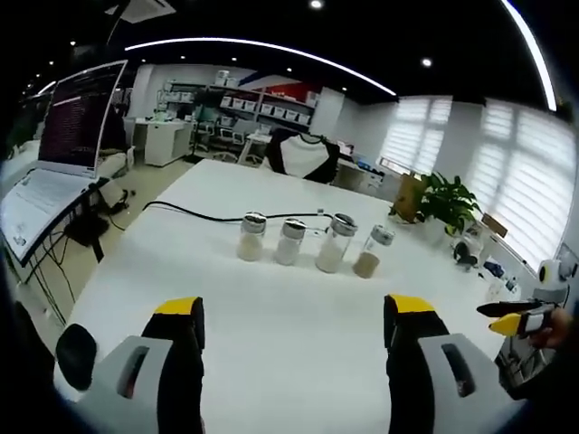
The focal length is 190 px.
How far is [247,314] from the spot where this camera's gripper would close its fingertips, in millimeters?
178

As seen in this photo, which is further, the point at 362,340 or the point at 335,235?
the point at 335,235

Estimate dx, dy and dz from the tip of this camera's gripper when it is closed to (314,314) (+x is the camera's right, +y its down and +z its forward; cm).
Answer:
(3.4, 11.6, 16.5)

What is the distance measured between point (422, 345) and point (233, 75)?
18.248 ft

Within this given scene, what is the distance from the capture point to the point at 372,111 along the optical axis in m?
4.298

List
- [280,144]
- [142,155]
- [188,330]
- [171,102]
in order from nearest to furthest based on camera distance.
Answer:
[188,330] → [280,144] → [142,155] → [171,102]

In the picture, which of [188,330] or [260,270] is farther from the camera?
[260,270]

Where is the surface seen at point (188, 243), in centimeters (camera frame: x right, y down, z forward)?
(-22.1, 5.9, 34.5)

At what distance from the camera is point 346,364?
207 millimetres

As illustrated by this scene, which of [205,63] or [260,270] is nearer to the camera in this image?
[260,270]

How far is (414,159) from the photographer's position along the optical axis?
2.826m

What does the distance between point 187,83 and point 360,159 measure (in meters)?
4.781

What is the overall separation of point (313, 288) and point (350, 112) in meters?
5.648

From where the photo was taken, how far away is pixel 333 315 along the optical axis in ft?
0.969

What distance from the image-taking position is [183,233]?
0.365 meters

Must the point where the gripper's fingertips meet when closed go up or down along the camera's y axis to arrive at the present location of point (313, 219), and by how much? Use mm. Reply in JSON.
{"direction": "up", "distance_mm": 37}

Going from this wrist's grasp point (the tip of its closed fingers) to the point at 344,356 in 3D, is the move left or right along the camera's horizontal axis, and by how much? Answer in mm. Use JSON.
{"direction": "right", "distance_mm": 74}

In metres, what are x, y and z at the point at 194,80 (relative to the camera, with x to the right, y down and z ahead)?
(-2.673, -3.551, 3.576)

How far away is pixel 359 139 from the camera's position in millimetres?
4771

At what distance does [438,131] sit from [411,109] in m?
1.004

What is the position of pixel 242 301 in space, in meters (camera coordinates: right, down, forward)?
(-0.086, 0.137, 0.272)

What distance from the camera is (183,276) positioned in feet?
0.886

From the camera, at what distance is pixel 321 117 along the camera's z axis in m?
4.547

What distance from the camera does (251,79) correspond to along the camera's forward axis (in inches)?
156.18

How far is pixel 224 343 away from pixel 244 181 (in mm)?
679

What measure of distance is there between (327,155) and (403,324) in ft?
3.844

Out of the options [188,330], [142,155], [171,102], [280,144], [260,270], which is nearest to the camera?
[188,330]
